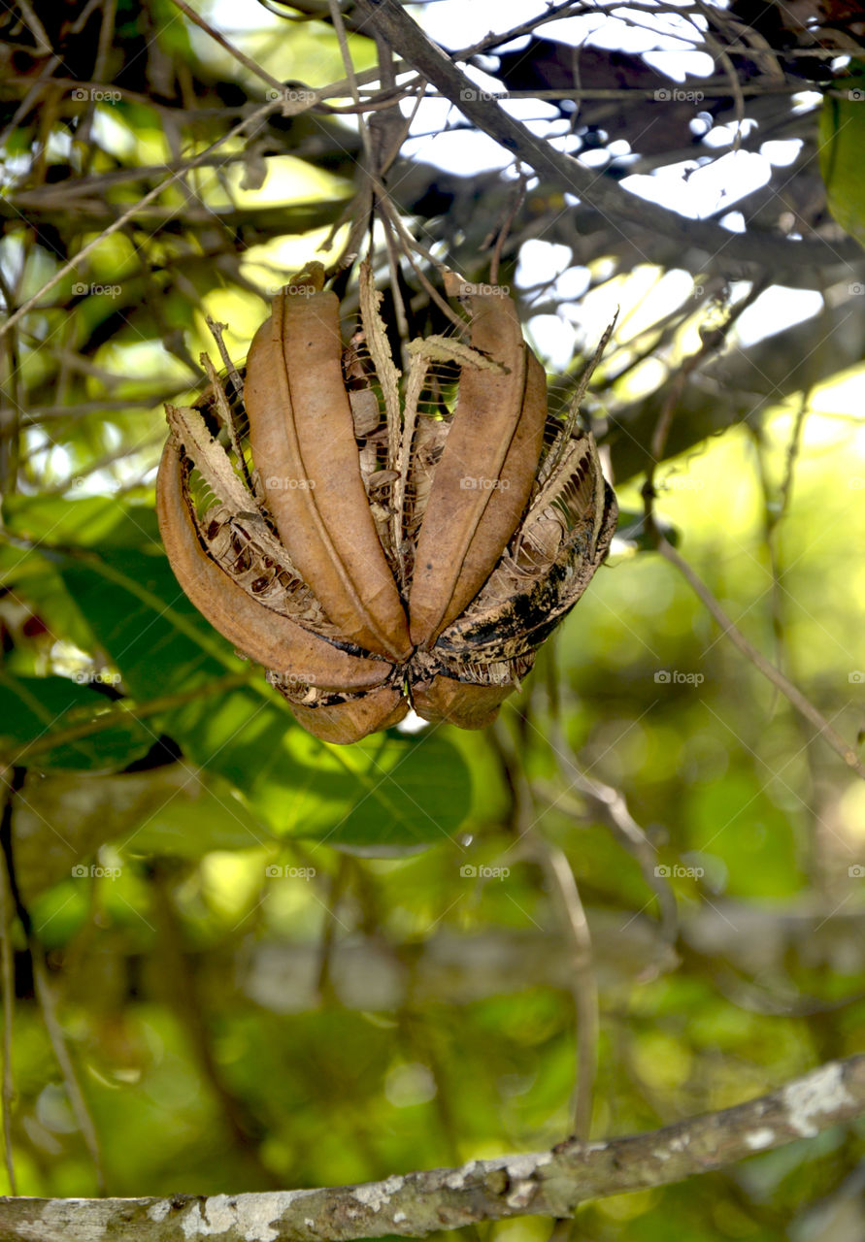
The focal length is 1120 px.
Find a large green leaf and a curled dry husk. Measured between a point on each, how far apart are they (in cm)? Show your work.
Large green leaf: pixel (257, 718), depth ≈ 24.0 cm
Curled dry husk: pixel (384, 510), depth ≈ 16.4 cm
Gap in the image plane ≈ 4.8 cm
Depth gap = 24.0 - 16.4 = 7.6 cm
Distance = sqrt(gap in the image plane^2 + depth gap^2) = sqrt(4.8^2 + 7.6^2) = 9.0 cm
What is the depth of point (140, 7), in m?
0.262
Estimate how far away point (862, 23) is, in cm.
21.3
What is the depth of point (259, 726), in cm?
23.9
